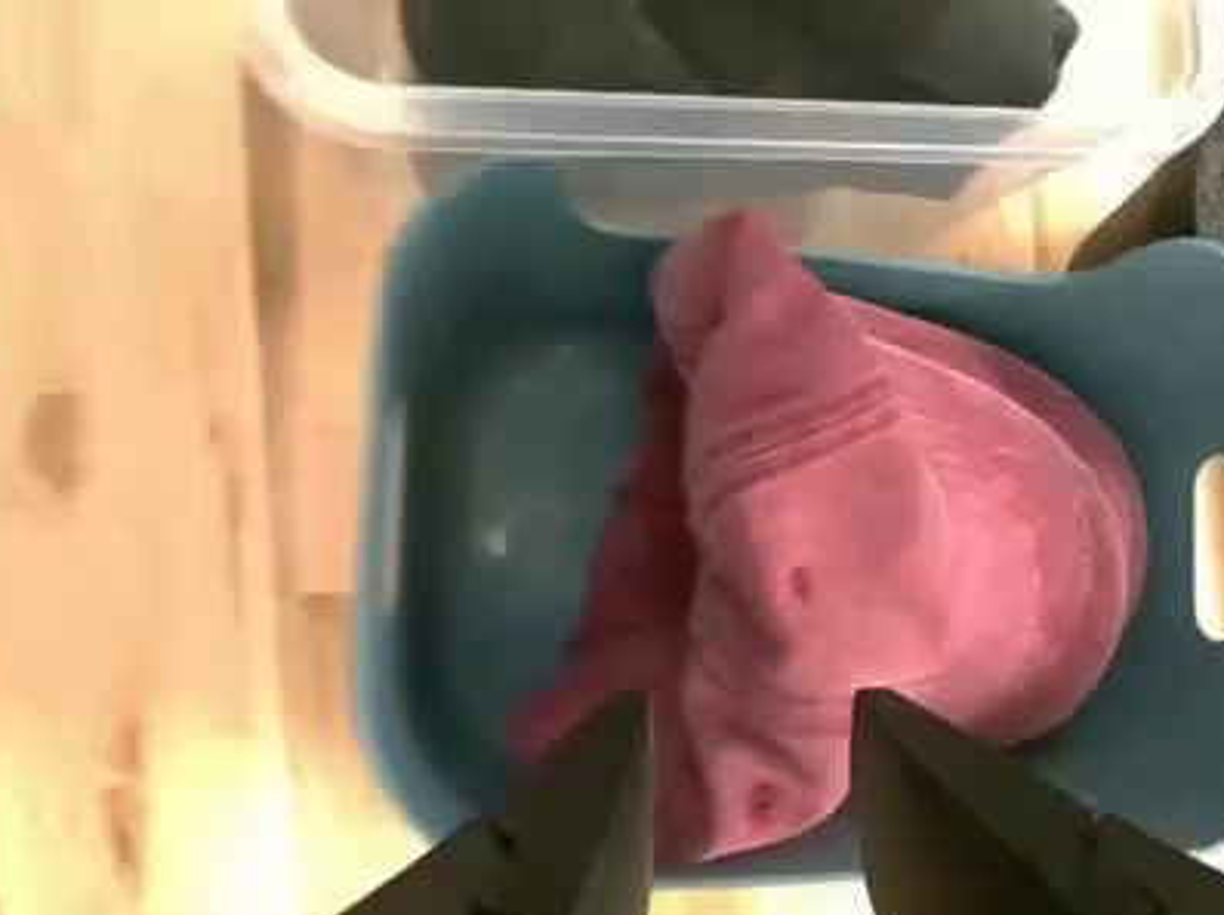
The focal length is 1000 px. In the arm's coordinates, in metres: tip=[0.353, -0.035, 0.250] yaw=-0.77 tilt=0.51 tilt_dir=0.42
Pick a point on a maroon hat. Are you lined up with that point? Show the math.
Maroon hat: at (901, 556)
Going straight down, the gripper lands at: (557, 689)
Gap right in the picture ~ 0.076 m
Gap up in the picture ~ 0.036 m
Picture right, in the arm's axes = (cos(yaw), sin(yaw)) = (cos(-0.77), sin(-0.77)) = (0.718, -0.696)
Picture up, in the arm's axes = (-sin(yaw), cos(yaw)) = (0.696, 0.718)
Move = gap right * picture right + gap up * picture up = 0.076 * (0.718, -0.696) + 0.036 * (0.696, 0.718) = (0.080, -0.027) m
New position = tip + move = (0.353, -0.035) + (0.080, -0.027) = (0.433, -0.062) m
Length of the move = sqrt(0.080**2 + (-0.027)**2) = 0.084 m
Lined up (within 0.02 m)? 0.084 >= 0.02, so no
